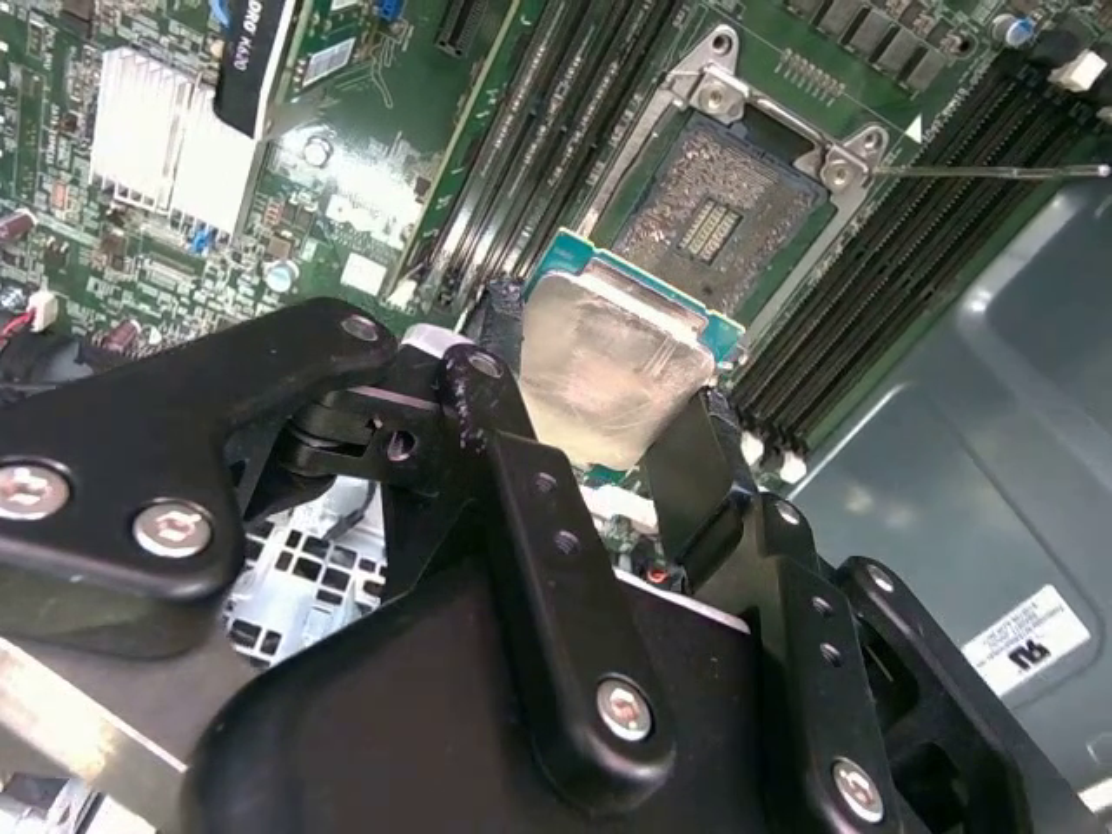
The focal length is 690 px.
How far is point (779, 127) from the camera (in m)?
0.20
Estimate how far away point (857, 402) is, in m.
0.26
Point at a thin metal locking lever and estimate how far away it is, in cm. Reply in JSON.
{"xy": [989, 172], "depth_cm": 21.2}
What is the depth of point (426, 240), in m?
0.21
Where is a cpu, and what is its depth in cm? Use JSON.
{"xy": [608, 364], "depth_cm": 14.6}
